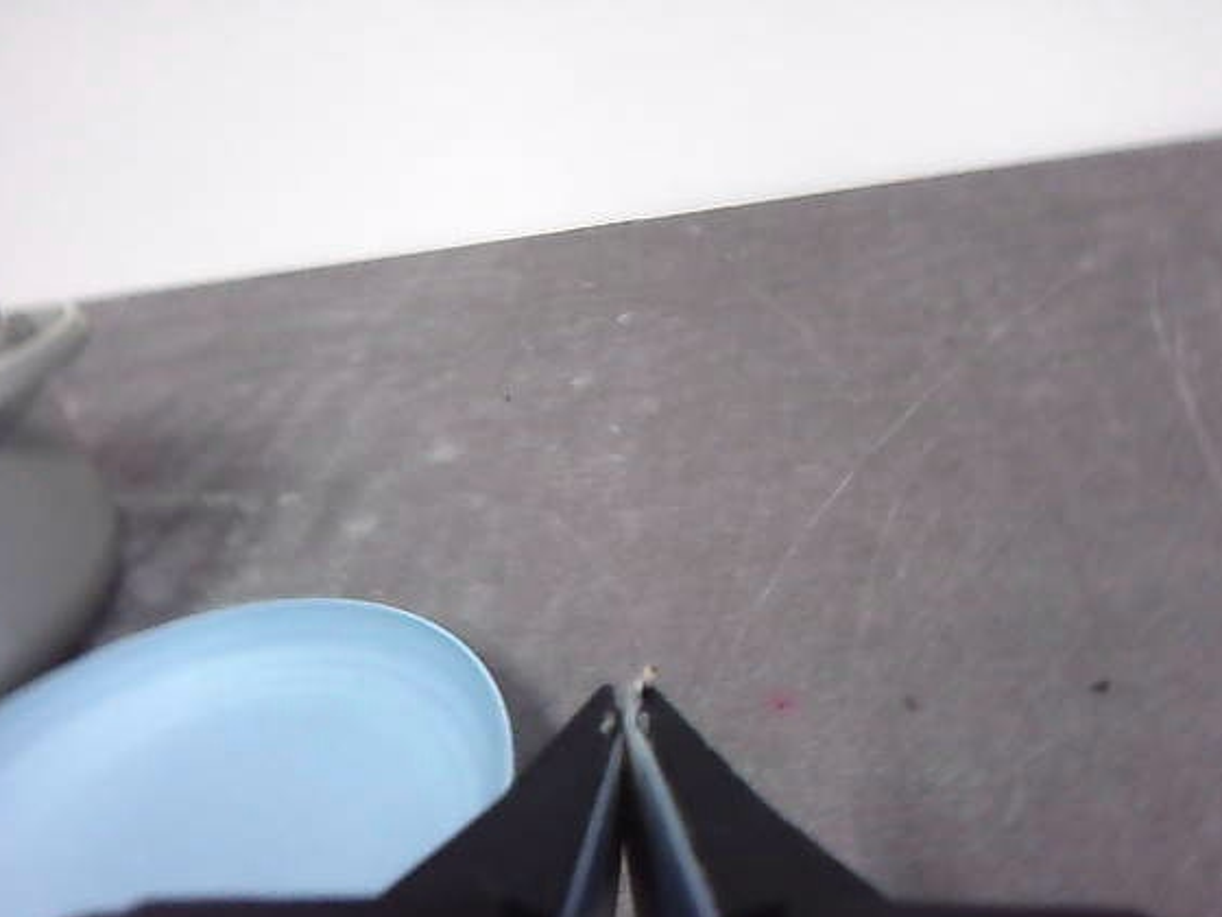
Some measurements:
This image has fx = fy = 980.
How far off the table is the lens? It's 21.7 cm up.
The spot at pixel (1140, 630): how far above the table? It's 0.0 cm up.
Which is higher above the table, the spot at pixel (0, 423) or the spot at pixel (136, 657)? It's the spot at pixel (0, 423).
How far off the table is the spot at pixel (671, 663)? Its height is 0.0 cm.
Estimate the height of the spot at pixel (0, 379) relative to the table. It's 11.9 cm up.
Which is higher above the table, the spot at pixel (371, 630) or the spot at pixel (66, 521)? The spot at pixel (66, 521) is higher.
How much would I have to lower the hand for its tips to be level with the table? The drop is 12.3 cm.
